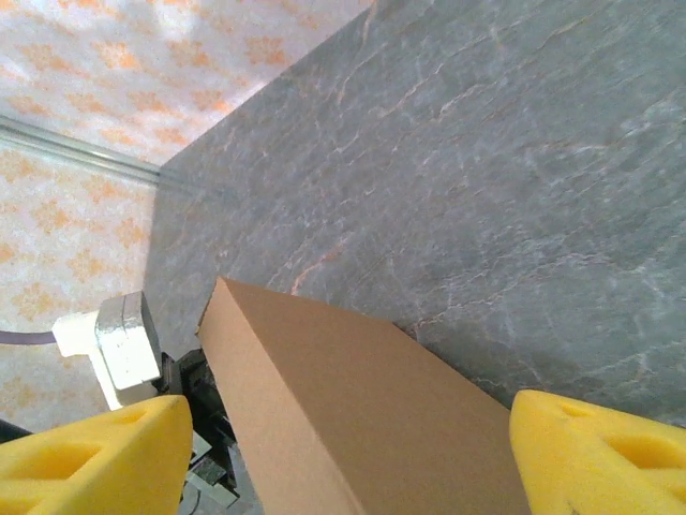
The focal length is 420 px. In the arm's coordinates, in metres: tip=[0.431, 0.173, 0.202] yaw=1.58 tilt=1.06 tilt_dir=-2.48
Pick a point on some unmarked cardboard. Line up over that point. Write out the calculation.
Unmarked cardboard: pixel (354, 421)
Spot straight below the gripper: (610, 398)
Error right in the picture ≈ -0.045 m
Error up in the picture ≈ -0.007 m
Picture right, in the arm's axes = (cos(yaw), sin(yaw)) = (cos(1.58), sin(1.58)) = (-0.009, 1.000)
Picture up, in the arm's axes = (-sin(yaw), cos(yaw)) = (-1.000, -0.009)
Move = error right × picture right + error up × picture up = -0.045 × (-0.009, 1.000) + (-0.007) × (-1.000, -0.009) = (0.007, -0.045) m
Target = tip + move = (0.431, 0.173) + (0.007, -0.045) = (0.438, 0.128) m
Length of the move = √(0.007² + (-0.045)²) = 0.046 m
Lined up before the move (within 0.02 m)? 0.046 ≥ 0.02, so no
